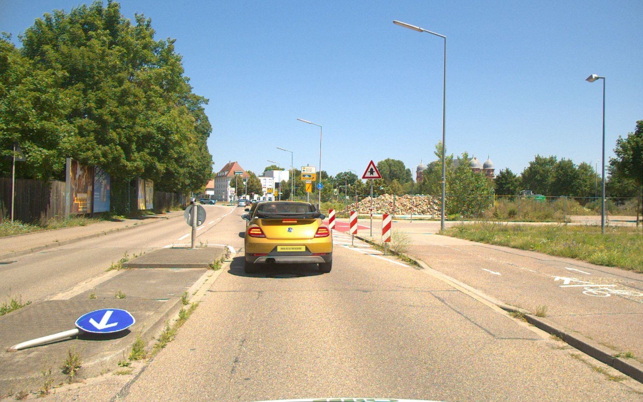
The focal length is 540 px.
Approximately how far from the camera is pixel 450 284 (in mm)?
9701

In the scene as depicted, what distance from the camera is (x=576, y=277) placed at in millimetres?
9911

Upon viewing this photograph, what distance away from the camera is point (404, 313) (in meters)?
7.34

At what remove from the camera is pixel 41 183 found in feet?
76.1

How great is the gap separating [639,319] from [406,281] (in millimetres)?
4136

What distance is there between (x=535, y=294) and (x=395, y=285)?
2320 millimetres

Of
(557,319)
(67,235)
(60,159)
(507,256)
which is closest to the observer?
(557,319)

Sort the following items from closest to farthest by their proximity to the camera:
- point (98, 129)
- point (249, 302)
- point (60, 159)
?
1. point (249, 302)
2. point (60, 159)
3. point (98, 129)

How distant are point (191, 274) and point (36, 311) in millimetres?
4059

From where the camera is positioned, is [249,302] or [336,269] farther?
[336,269]

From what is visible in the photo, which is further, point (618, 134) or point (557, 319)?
point (618, 134)

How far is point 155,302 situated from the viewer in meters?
7.45

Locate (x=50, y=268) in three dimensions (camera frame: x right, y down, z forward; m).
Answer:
(-6.08, 1.48, 11.91)

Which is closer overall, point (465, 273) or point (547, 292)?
point (547, 292)

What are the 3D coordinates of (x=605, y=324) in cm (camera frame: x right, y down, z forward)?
(333, 144, 645)

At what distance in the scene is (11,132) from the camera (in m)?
19.9

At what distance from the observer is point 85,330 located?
17.5ft

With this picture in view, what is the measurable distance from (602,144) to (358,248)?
15.2 m

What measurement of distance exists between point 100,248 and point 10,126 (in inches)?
257

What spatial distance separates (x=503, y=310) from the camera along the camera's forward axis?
7.57m

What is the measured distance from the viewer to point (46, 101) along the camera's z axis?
2088 cm

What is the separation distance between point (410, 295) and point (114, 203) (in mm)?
28807

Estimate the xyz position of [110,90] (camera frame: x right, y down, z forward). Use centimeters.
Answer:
(-1145, -542, 2865)
